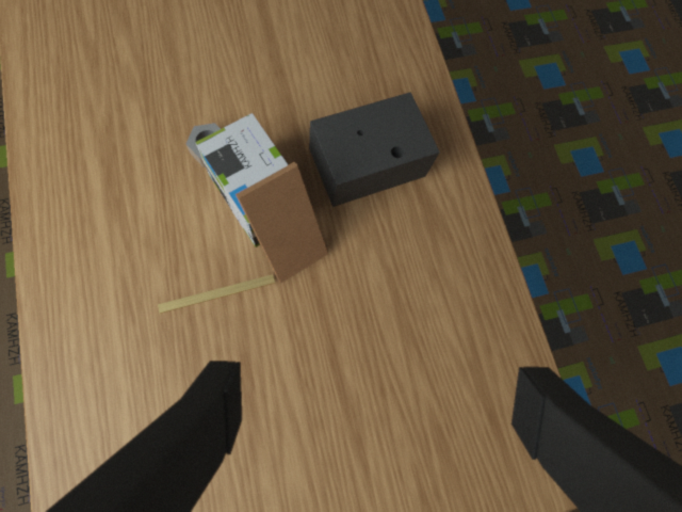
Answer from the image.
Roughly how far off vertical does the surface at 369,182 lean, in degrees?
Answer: 0
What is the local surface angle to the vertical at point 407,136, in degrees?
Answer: 90
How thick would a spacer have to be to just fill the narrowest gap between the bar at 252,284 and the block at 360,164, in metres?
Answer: 0.098
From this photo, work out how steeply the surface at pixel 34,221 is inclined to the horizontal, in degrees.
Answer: 0
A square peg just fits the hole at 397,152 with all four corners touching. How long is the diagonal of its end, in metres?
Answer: 0.013
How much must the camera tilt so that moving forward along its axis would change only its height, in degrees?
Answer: 17
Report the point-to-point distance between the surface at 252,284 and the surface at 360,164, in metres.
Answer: 0.161
